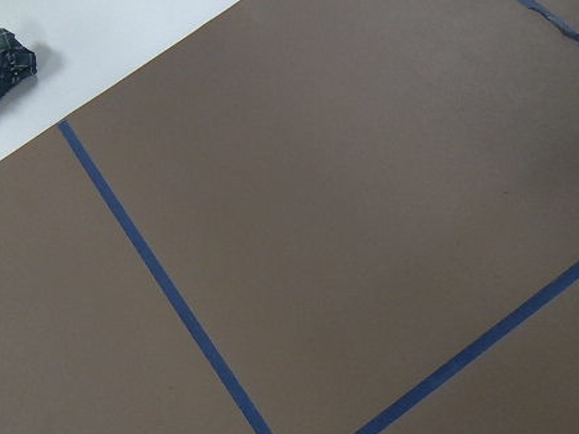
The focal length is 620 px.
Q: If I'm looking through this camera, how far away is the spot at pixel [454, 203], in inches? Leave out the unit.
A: 19.3
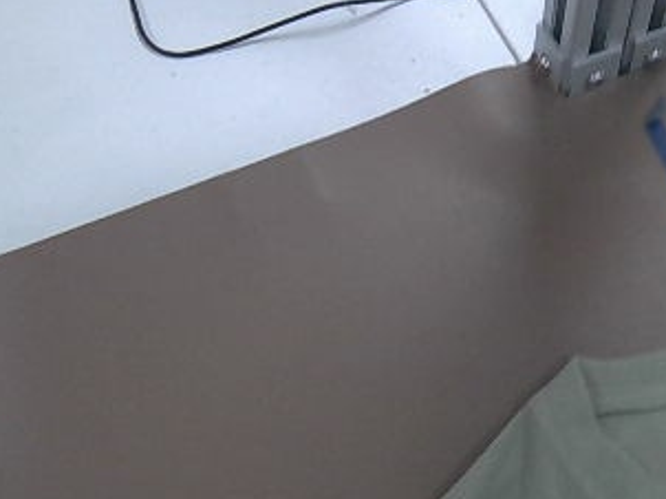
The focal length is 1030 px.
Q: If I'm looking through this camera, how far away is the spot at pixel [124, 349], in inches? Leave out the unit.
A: 17.8
